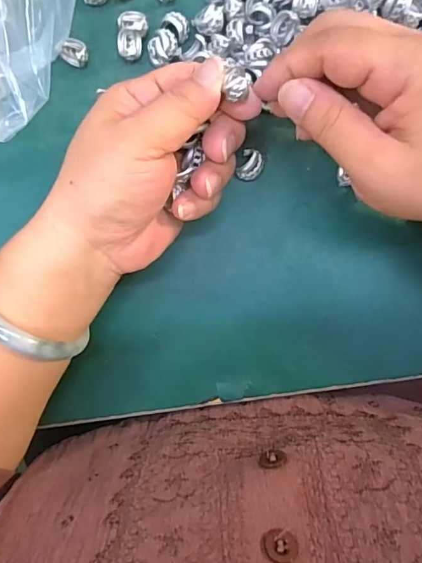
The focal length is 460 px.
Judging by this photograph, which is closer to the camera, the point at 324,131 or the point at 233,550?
the point at 233,550

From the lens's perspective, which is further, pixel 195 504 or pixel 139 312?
pixel 139 312

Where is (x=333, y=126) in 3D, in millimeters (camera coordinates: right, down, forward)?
(52, -66, 196)

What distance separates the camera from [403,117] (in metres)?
0.183

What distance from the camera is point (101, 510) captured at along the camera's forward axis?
0.201m

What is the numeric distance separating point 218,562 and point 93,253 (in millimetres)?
139

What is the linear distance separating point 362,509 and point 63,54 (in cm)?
28.9

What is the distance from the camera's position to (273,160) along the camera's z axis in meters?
0.279

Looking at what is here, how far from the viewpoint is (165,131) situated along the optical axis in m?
0.197

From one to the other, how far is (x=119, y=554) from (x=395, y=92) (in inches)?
8.24

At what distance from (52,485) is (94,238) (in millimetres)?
133

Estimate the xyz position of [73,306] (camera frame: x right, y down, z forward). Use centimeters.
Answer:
(-6.7, 1.2, 22.4)

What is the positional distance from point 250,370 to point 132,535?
0.386 feet

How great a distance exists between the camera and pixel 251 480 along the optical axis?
199mm

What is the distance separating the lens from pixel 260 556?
0.577 feet

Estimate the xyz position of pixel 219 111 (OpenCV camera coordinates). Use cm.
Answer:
(0.4, -8.2, 22.3)

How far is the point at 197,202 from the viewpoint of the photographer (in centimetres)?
22.8

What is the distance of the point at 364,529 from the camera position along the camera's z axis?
0.181 metres

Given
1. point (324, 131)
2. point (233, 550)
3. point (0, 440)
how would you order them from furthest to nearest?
point (0, 440) → point (324, 131) → point (233, 550)

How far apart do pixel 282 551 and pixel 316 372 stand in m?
0.114

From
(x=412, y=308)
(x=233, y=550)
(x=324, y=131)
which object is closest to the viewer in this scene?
(x=233, y=550)

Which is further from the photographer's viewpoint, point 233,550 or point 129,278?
point 129,278

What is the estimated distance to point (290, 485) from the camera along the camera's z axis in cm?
19.7
